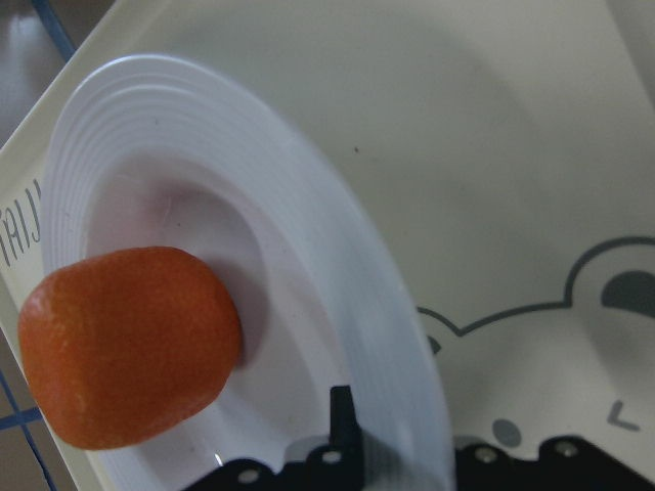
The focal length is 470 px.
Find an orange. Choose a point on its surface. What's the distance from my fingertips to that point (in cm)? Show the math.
Where the fingertips would meet: pixel (365, 420), depth ~ 16.0 cm
Orange: pixel (130, 332), depth ~ 14.4 cm
Ahead = object depth - fingertip depth = 14.4 - 16.0 = -1.6 cm
Right of the fingertips ~ -7.3 cm
Down from the fingertips ~ -3.2 cm
Straight-line distance = sqrt(ahead**2 + right**2 + down**2) = sqrt((-1.6)**2 + (-7.3)**2 + (-3.2)**2) = 8.1 cm
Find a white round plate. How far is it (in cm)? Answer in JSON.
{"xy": [167, 155], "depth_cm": 15.4}
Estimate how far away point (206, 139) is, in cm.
13.7
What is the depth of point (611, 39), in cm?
11.7
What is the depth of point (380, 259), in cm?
11.0
